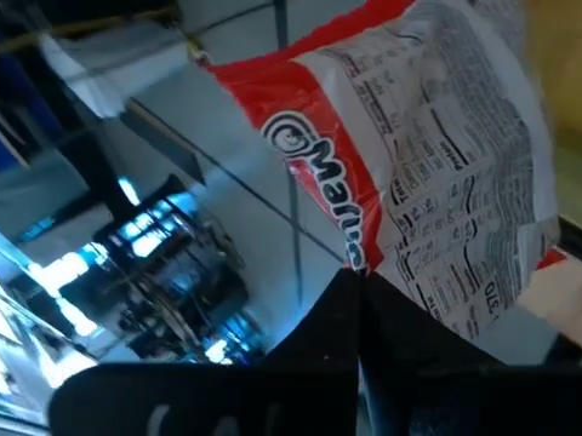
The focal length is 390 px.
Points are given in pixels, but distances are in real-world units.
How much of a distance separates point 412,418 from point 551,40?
234 mm

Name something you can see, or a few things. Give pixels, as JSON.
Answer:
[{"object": "red-and-white Maruchan packet", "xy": [445, 182]}]

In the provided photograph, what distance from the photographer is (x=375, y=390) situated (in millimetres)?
80

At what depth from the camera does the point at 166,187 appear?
13.651 feet

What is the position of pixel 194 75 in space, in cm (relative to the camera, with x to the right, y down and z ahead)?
(-58.6, -87.6, 248.0)

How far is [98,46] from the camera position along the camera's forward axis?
2.02m

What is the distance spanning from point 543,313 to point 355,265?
313 mm

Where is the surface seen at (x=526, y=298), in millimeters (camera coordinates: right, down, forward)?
(215, 74, 337)

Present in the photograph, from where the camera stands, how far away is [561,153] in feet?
0.75

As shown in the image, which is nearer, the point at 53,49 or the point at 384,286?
the point at 384,286

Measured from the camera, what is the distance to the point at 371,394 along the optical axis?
0.08 meters

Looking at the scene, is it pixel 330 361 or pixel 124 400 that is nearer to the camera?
pixel 124 400

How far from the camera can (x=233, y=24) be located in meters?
1.89

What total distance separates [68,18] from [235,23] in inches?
29.73

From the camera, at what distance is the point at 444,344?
62mm

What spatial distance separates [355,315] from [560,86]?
0.734 ft

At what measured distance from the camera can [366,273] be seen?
0.333ft

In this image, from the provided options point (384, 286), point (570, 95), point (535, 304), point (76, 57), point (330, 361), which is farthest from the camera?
point (76, 57)
